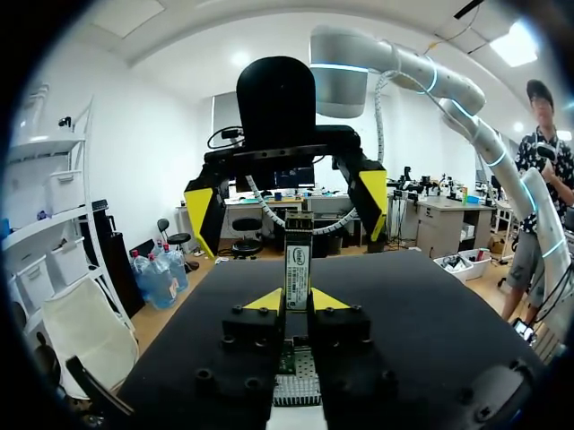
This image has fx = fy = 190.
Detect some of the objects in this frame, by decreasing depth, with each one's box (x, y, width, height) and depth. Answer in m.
- black computer monitor: [298, 167, 17, 20], 2.729 m
- black office chair: [231, 218, 32, 41], 2.204 m
- black office chair: [157, 219, 42, 53], 1.890 m
- grey desk: [417, 196, 78, 62], 1.423 m

